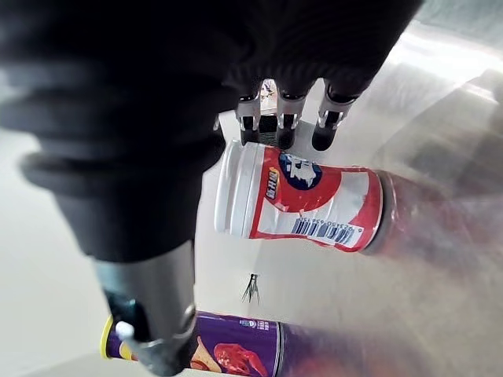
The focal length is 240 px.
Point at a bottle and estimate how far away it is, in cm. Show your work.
Location: (275, 194)
Endpoints: (293, 237), (306, 161)
Apparent size = √((306 - 293)² + (237 - 161)²) = 77 px
Physical size ≈ 5.4 cm
Distance = focal length × physical size / apparent size = 240 × 5.4 / 77 = 16.8 cm
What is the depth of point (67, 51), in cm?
3.8
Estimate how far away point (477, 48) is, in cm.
11.8
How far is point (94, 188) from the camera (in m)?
0.051
